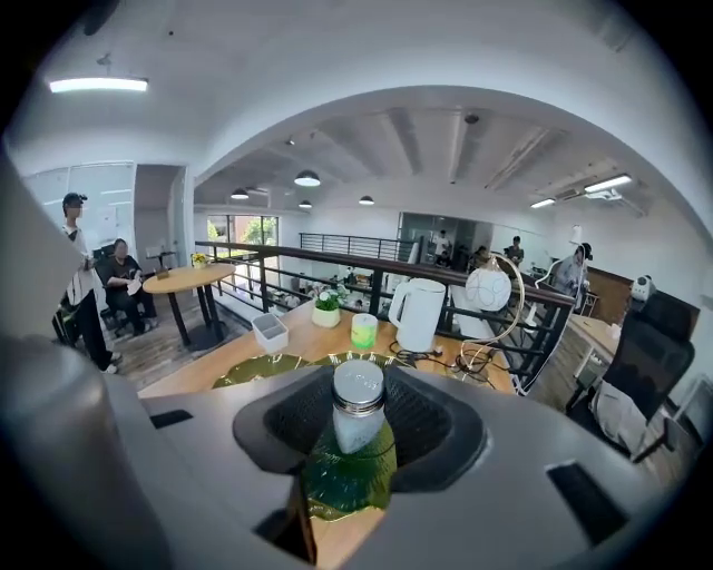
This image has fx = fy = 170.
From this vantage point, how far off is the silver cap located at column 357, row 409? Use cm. I'd say 9 centimetres.
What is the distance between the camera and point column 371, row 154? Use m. Maybe 4.00 metres.
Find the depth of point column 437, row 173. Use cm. Close to 459 centimetres.
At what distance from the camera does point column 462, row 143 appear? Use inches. About 108 inches from the camera.
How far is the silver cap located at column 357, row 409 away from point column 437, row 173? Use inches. That's roughly 251 inches.
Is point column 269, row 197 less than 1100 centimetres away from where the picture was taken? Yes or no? yes
